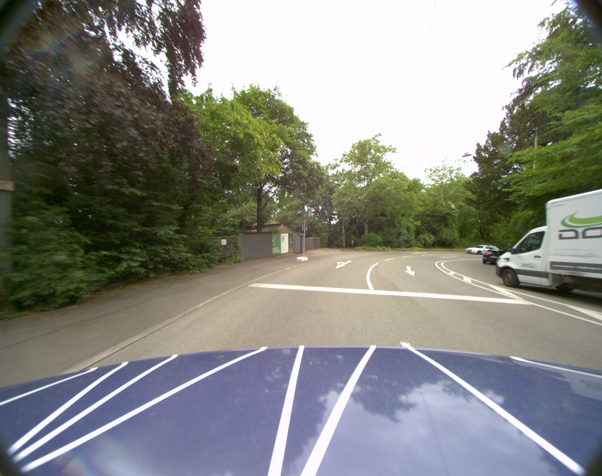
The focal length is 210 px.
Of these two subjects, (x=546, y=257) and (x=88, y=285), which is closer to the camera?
(x=88, y=285)

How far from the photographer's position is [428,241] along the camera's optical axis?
35.4 metres

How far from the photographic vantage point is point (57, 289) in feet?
14.3

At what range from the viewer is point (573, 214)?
5818mm

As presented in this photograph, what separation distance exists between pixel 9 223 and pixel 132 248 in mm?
2294

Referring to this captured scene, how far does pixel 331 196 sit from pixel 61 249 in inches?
1357

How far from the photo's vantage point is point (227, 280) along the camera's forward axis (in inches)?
325

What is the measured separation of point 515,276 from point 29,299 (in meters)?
13.6

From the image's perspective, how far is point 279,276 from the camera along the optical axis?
30.4 ft

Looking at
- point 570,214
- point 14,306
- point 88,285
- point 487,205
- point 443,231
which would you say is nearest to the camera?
point 14,306

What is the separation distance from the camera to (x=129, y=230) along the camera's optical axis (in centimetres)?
556

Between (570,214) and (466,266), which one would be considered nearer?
(570,214)

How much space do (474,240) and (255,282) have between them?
4730cm

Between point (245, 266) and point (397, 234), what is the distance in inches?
1086

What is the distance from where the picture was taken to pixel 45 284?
13.5 feet

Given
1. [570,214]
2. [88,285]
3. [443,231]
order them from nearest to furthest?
[88,285] < [570,214] < [443,231]

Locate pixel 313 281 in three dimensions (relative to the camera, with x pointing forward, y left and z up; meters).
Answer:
(8.94, -0.47, -1.72)

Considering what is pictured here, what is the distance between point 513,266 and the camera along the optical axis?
7839 millimetres

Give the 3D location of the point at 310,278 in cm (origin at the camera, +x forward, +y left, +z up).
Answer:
(932, -35, -166)

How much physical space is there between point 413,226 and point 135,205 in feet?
124

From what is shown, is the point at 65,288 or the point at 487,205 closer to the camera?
the point at 65,288

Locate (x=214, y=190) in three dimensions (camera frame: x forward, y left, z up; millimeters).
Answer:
(16321, 6799, 3806)

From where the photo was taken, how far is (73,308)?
4.55m
